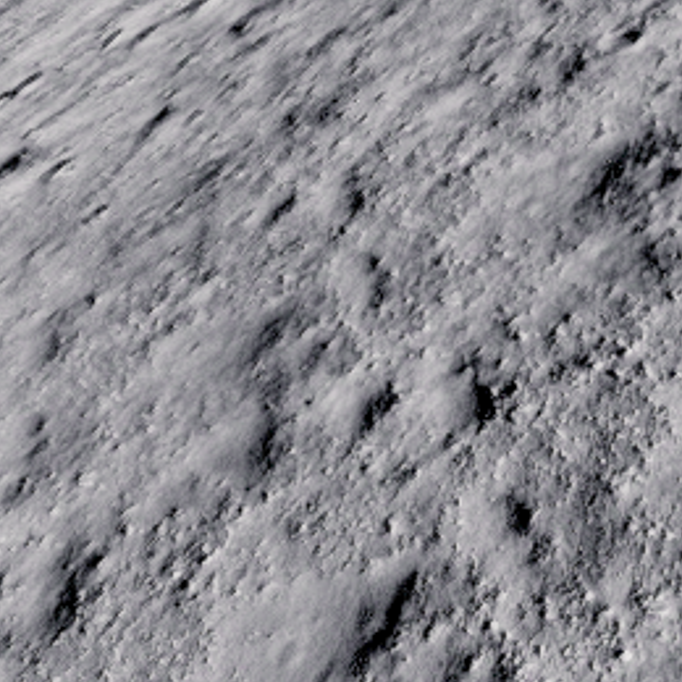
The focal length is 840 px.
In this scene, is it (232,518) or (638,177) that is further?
(638,177)

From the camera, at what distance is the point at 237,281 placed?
34.4 feet

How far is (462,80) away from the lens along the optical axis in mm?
12133

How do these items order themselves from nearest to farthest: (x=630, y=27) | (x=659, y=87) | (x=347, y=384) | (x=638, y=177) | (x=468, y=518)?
(x=468, y=518) → (x=347, y=384) → (x=638, y=177) → (x=659, y=87) → (x=630, y=27)

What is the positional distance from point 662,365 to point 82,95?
13.0 metres

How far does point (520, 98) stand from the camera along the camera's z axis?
36.8 ft

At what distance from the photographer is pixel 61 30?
66.6ft

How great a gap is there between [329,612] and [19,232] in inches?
367

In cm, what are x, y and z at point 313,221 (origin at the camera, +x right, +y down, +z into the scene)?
(-26, -135, 1085)

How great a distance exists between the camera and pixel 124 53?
1772 centimetres

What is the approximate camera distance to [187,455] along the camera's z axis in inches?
333

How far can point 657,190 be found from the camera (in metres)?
8.83

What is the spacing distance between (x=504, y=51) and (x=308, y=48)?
3.79m

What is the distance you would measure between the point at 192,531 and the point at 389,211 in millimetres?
4671

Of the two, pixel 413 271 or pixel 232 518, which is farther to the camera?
pixel 413 271

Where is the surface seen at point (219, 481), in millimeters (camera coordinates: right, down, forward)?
(-1113, 1378, 8007)

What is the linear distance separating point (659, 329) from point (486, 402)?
1.67m

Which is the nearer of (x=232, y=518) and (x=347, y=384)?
(x=232, y=518)

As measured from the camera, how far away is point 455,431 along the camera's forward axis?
24.1ft

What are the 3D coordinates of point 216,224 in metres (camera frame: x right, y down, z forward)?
(-1.53, -1.39, 11.68)

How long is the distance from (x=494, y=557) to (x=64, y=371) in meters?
6.20

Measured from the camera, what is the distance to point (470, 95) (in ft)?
38.5

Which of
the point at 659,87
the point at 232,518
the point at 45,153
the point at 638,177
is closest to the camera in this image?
the point at 232,518
